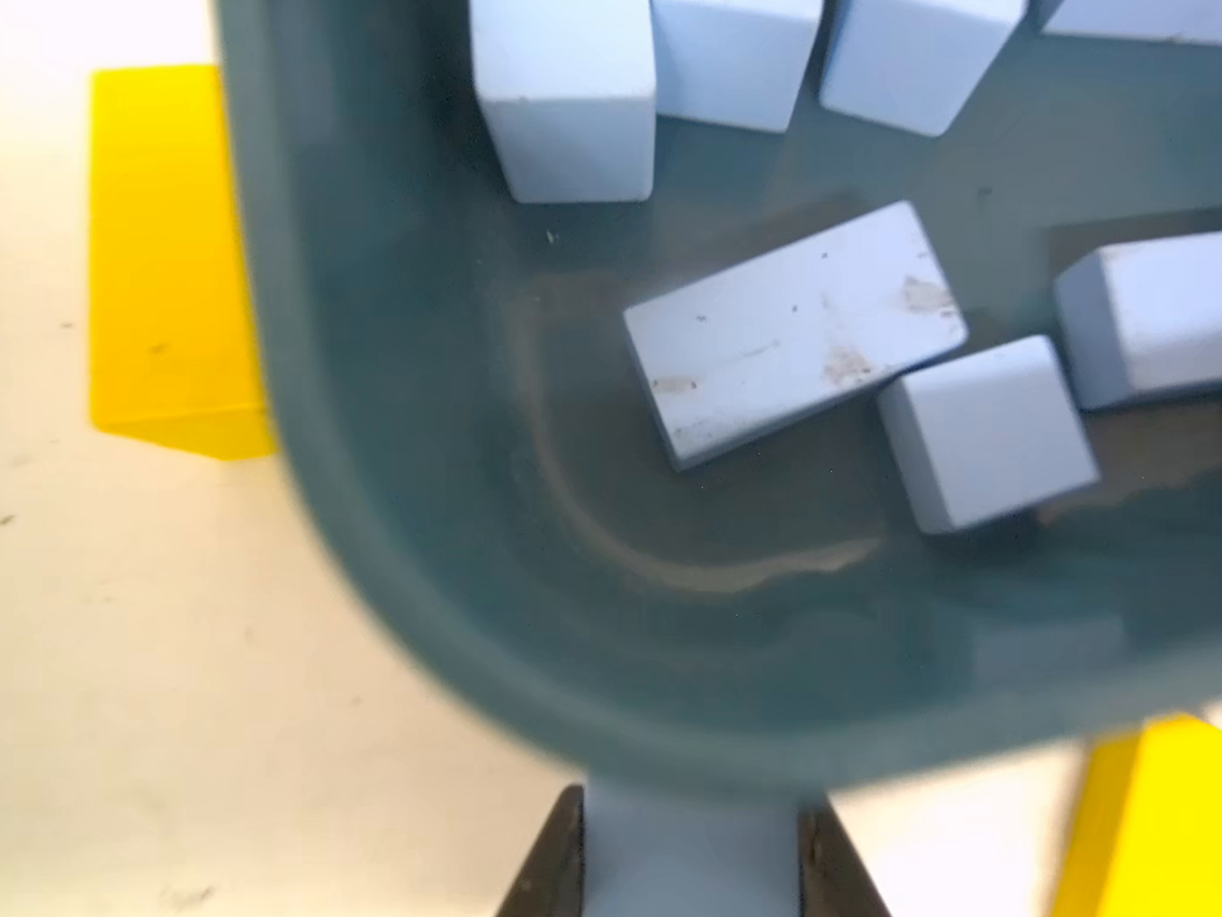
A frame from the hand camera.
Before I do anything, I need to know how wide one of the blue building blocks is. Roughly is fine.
About 3 cm, judging by the image.

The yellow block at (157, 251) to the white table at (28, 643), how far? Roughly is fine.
I get 8 cm.

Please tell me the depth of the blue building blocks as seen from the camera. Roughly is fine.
Close to 11 cm.

